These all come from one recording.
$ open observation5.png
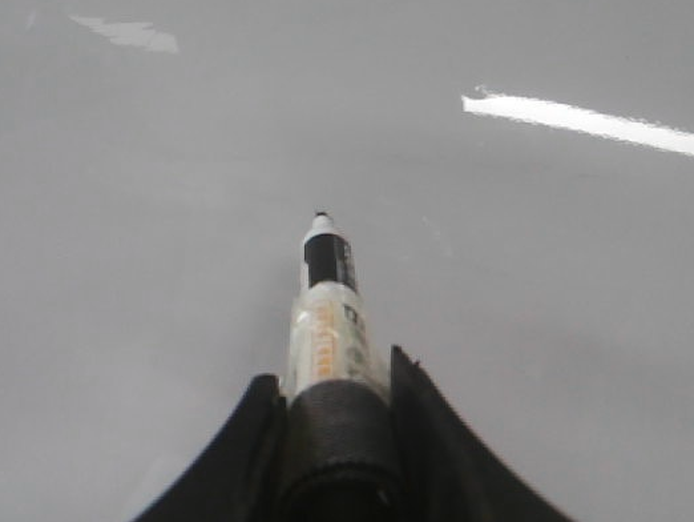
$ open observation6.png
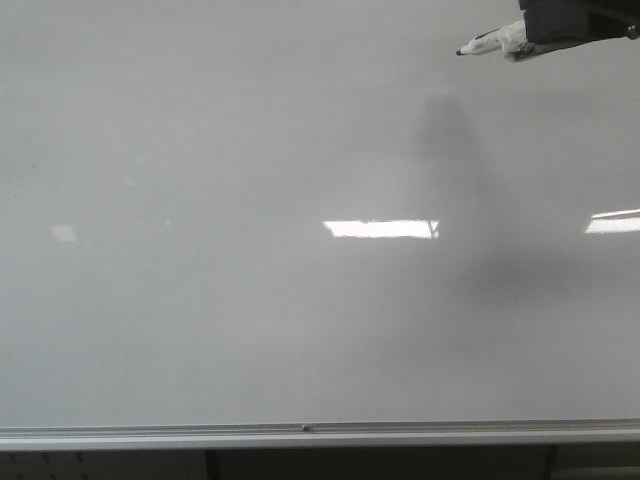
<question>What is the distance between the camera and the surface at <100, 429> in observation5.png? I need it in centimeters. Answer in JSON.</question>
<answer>{"estimate_cm": 26.8}</answer>
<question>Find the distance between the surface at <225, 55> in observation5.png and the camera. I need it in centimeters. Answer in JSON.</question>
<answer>{"estimate_cm": 23.7}</answer>
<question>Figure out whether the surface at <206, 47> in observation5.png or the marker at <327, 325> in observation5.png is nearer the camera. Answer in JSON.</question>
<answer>{"estimate": "marker at <327, 325> in observation5.png"}</answer>
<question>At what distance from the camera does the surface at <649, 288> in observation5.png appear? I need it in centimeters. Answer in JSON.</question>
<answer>{"estimate_cm": 21.5}</answer>
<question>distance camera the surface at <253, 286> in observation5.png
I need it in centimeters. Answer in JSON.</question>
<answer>{"estimate_cm": 24.5}</answer>
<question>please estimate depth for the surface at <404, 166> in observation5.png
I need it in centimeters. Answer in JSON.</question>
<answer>{"estimate_cm": 22.7}</answer>
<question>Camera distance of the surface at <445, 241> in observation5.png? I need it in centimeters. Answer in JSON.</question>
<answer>{"estimate_cm": 22.8}</answer>
